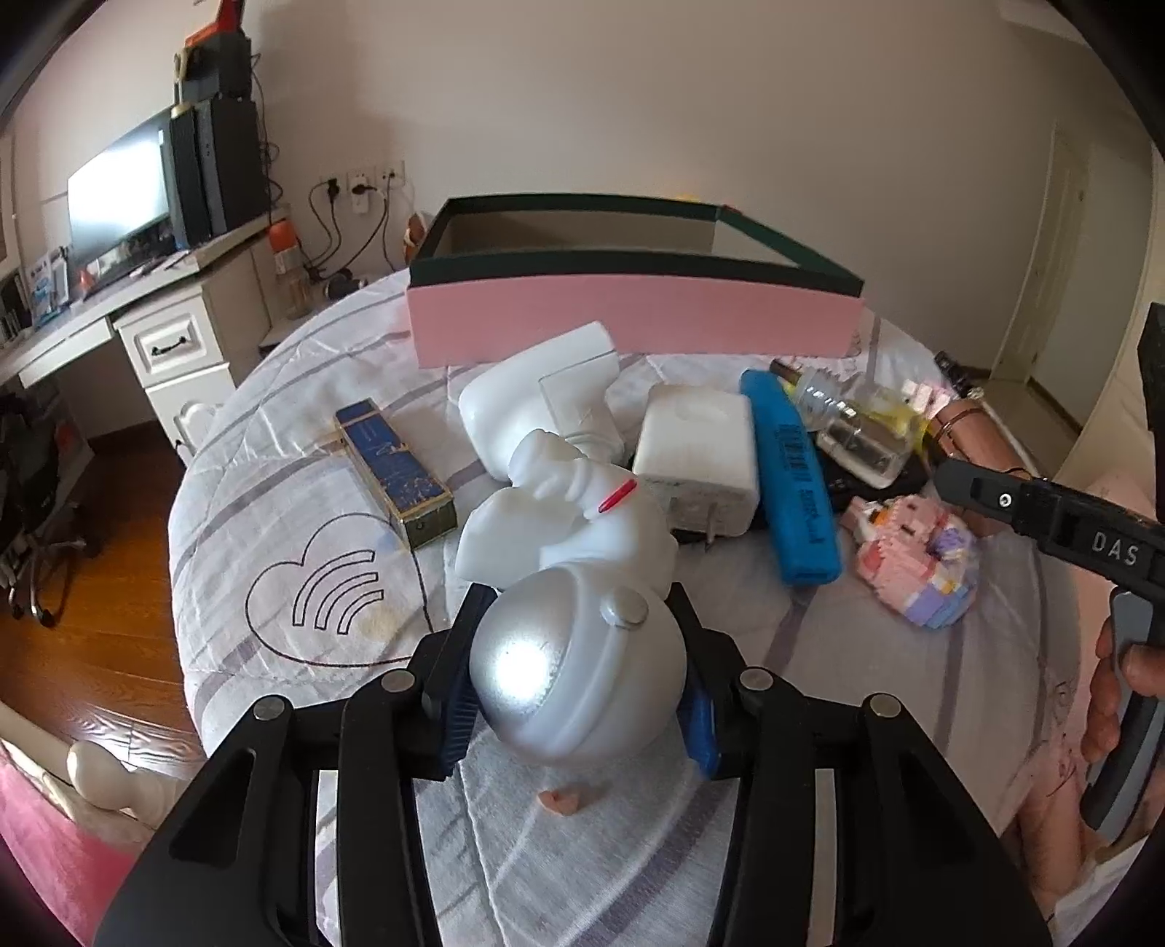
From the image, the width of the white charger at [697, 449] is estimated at 0.039 m.
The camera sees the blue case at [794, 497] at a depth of 0.133 m.
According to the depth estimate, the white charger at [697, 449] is 0.136 m from the camera.
